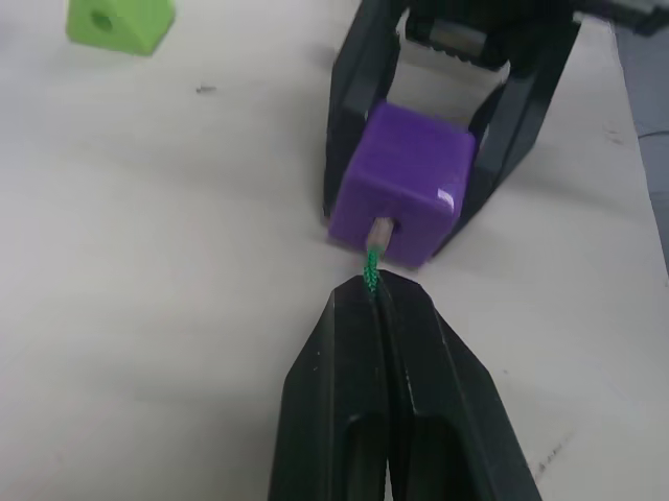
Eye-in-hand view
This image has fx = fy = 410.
Question: How far back from the lens is the purple block at (402, 193)? Answer in cm. A rough figure will do. Digits only.
Answer: 10

Question: Okay, point (389, 332) versus point (556, 27): which one's closer to the camera?
Answer: point (389, 332)

Question: Please estimate how far point (389, 332) lies from the purple block at (402, 193). Answer in cm. A rough figure will do. Digits only.
Answer: 4

